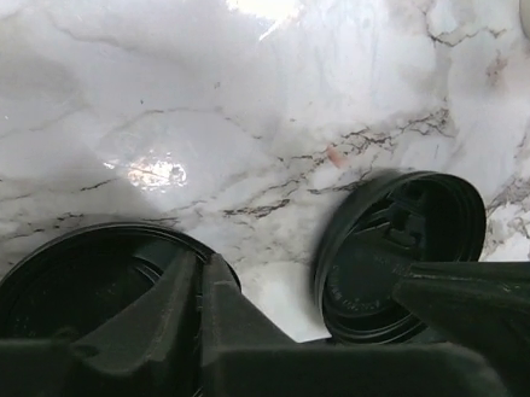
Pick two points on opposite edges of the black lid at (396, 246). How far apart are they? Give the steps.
True size ≈ 9.0 cm
Edge pixels: (331, 333), (451, 175)
Apparent size = √((451 − 331)² + (333 − 175)²) = 198 px
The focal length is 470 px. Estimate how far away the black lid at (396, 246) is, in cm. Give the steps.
Depth = focal length × true size ÷ apparent size = 470 × 9.0 ÷ 198 = 21.4 cm
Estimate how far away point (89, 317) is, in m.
0.16
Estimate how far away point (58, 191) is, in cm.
14.8
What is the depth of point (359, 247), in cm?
21.9
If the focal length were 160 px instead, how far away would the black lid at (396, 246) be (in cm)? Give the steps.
Depth = focal length × true size ÷ apparent size = 160 × 9.0 ÷ 198 = 7.3 cm
